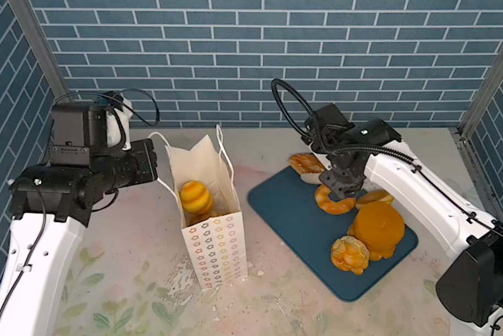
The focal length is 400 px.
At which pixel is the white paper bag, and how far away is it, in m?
(211, 220), 0.726 m
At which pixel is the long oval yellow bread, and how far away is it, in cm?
(197, 201), 89.9 cm
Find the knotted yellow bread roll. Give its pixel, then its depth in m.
(349, 253), 0.893 m
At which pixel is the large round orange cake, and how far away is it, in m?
(380, 226), 0.923 m
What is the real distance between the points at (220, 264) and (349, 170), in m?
0.334
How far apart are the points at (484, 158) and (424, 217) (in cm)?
79.5
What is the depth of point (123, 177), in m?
0.595
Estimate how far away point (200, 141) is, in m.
0.846
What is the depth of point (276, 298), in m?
0.907
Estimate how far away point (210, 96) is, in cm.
120.0
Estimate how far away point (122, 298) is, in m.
0.907
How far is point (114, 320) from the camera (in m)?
0.876
